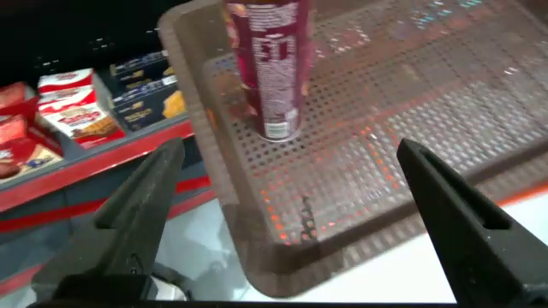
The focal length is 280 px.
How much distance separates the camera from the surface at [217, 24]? It's 14.2 inches away.
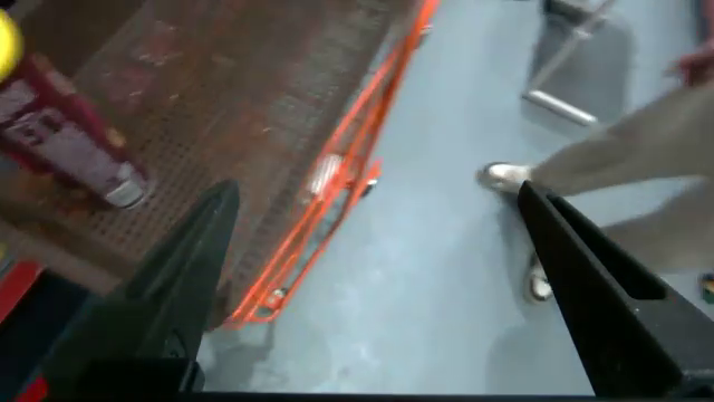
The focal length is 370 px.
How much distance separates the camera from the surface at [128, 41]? It's 18.1 inches away.
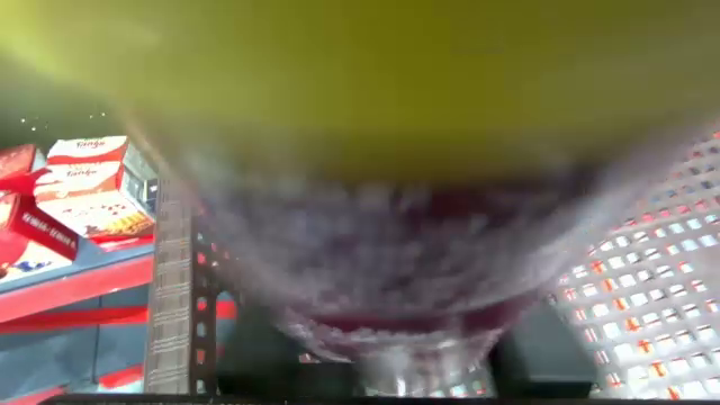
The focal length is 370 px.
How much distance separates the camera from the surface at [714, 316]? It's 7.4 inches away.
